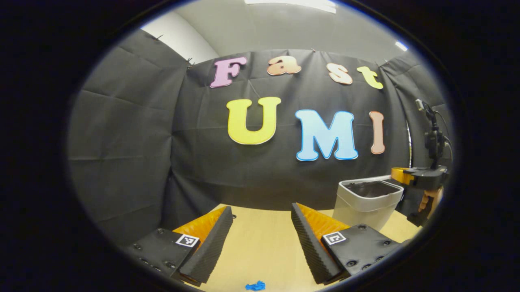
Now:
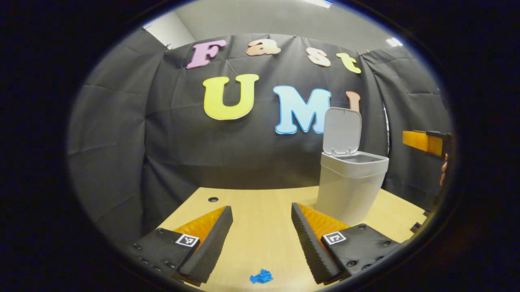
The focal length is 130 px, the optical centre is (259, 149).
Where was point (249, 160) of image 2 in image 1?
[270, 184]
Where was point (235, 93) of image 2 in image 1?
[258, 118]
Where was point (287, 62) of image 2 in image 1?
[308, 82]
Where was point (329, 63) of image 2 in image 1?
[350, 80]
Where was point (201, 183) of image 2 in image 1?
[222, 200]
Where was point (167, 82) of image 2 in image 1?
[192, 101]
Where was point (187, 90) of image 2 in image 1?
[212, 111]
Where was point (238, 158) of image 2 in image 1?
[259, 181]
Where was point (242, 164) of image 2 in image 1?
[263, 187]
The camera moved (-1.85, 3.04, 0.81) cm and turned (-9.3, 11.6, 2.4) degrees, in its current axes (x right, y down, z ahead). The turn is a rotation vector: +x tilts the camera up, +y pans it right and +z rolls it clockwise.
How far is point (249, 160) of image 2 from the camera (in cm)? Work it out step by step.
In image 1: (270, 184)
Lens distortion: too large to triangulate
Depth by eye ≈ 63.1 cm
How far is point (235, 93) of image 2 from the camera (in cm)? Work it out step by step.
In image 1: (258, 118)
Lens distortion: too large to triangulate
Depth by eye ≈ 58.2 cm
